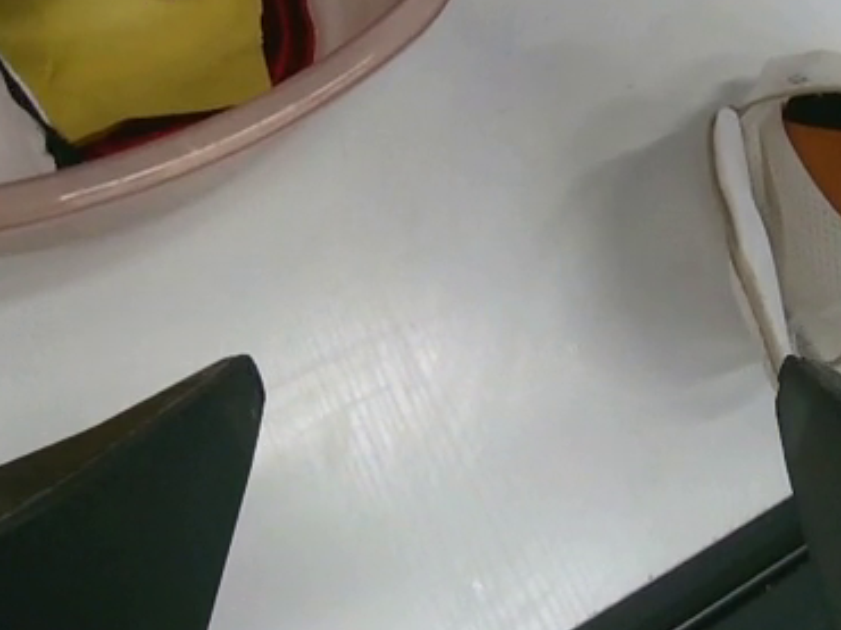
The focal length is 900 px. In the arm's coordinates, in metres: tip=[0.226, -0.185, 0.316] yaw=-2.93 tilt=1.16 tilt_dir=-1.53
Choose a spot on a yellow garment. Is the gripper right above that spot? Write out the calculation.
Yellow garment: at (107, 51)
Where the gripper would land: (295, 447)
Offset right in the image ≈ -0.092 m
Offset up in the image ≈ 0.147 m
Image right, in the arm's axes = (cos(yaw), sin(yaw)) = (cos(-2.93), sin(-2.93)) = (-0.978, -0.210)
Image up, in the arm's axes = (-sin(yaw), cos(yaw)) = (0.210, -0.978)
Move = offset right * image right + offset up * image up = -0.092 * (-0.978, -0.210) + 0.147 * (0.210, -0.978) = (0.121, -0.124) m
New position = tip + move = (0.226, -0.185) + (0.121, -0.124) = (0.347, -0.309) m
Length of the move = sqrt(0.121^2 + (-0.124)^2) = 0.173 m
Lined up (within 0.02 m)? 0.173 >= 0.02, so no
